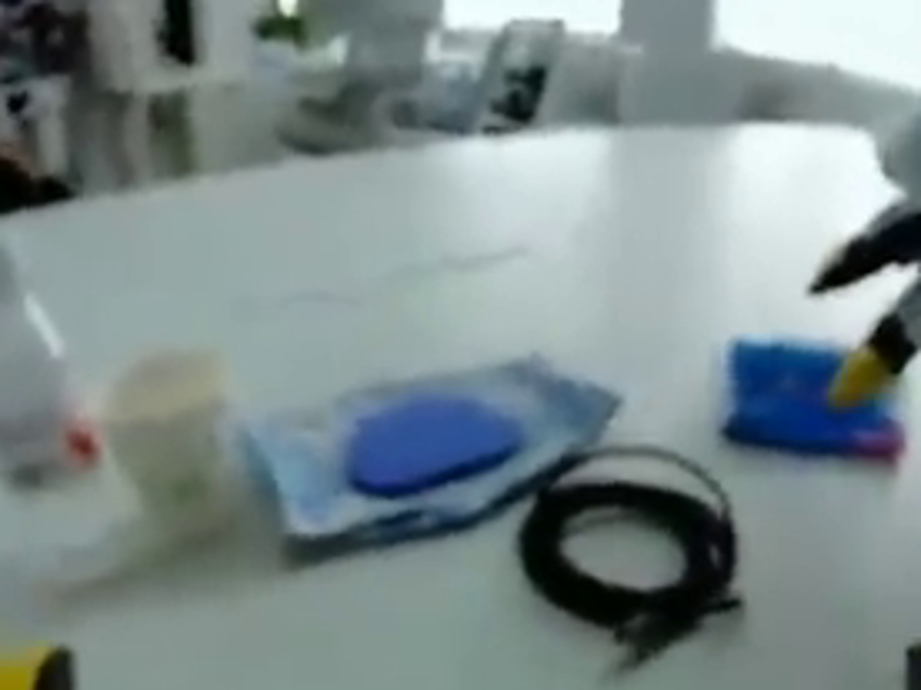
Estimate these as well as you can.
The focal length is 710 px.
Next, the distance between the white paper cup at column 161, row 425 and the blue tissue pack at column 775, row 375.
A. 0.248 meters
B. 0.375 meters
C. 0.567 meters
B
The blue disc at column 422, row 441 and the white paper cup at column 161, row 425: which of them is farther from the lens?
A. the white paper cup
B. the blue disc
B
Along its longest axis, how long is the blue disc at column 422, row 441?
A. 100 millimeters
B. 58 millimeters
A
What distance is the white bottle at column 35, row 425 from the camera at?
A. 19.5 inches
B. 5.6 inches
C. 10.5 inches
C
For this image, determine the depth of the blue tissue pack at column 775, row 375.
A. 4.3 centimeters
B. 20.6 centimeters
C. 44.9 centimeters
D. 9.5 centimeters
C
